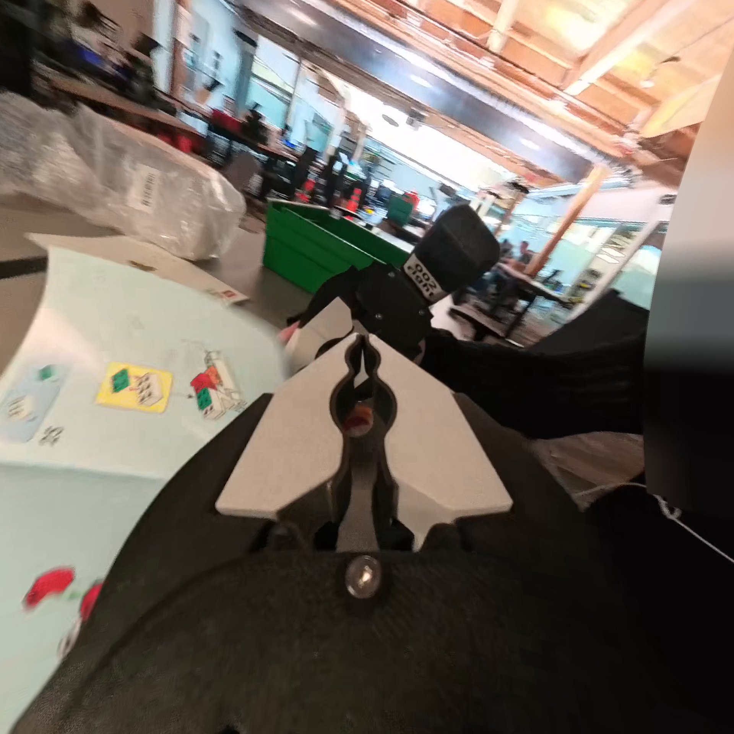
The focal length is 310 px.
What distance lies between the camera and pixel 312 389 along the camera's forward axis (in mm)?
97

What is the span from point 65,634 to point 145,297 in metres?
0.144

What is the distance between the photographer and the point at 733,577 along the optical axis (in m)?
0.221

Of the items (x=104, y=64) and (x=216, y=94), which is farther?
(x=216, y=94)

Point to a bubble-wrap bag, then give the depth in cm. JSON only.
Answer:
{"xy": [139, 190], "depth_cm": 36.6}

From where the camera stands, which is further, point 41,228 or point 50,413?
point 41,228

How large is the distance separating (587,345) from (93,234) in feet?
3.774

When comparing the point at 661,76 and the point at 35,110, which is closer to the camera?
the point at 35,110

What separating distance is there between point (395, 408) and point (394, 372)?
0.018 metres

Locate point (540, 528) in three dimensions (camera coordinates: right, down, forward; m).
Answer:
(0.034, 0.032, 0.061)

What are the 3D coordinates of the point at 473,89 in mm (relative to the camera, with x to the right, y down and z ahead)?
(1585, -4130, 4585)

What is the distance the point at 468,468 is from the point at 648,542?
0.323 meters

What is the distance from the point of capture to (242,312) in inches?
14.59

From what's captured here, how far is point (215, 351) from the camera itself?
16.8 cm

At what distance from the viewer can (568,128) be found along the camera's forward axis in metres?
4.484

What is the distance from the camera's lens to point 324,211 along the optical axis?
0.624 m

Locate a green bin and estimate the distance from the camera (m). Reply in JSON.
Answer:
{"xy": [317, 254], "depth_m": 0.473}

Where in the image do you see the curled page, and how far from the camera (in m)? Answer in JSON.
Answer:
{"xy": [139, 357], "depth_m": 0.161}

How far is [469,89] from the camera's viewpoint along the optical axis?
4.613m

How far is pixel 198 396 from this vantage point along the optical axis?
189 mm
